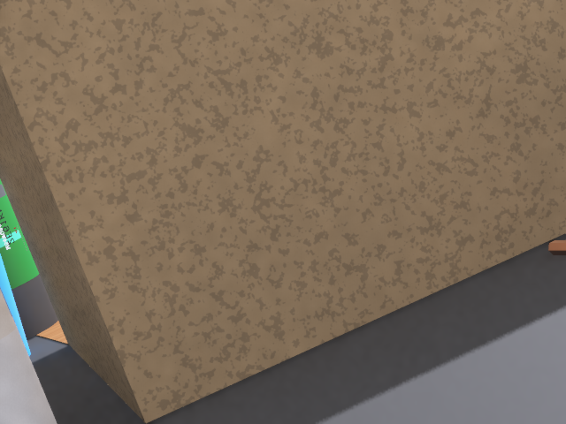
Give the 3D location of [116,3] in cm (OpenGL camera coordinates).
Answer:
(-7.8, 9.8, -60.7)

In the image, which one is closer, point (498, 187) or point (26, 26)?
point (26, 26)

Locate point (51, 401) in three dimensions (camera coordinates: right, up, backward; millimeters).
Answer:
(-133, -109, -747)

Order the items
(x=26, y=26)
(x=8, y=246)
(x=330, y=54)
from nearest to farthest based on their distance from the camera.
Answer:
(x=26, y=26)
(x=330, y=54)
(x=8, y=246)

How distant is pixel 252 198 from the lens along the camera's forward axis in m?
0.628

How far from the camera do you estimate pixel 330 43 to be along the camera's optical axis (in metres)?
0.637

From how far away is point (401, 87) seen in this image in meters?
0.649

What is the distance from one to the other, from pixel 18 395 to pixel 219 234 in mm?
124

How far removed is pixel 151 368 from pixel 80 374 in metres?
0.187

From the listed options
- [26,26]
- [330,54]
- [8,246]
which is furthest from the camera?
[8,246]

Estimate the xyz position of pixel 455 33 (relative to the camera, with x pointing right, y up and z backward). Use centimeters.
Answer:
(8.8, 9.1, -65.6)

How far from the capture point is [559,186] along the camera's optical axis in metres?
0.675

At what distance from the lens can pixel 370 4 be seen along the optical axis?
643 millimetres

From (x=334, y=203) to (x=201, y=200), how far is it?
68mm

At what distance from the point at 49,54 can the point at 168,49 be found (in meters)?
0.056

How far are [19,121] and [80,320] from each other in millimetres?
155

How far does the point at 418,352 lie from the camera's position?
56.7cm

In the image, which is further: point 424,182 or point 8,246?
point 8,246

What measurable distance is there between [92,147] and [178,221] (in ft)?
0.177

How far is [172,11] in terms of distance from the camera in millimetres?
614

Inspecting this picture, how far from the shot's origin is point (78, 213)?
1.984 ft

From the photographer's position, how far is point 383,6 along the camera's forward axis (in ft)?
2.115

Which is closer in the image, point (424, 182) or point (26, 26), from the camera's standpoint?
point (26, 26)
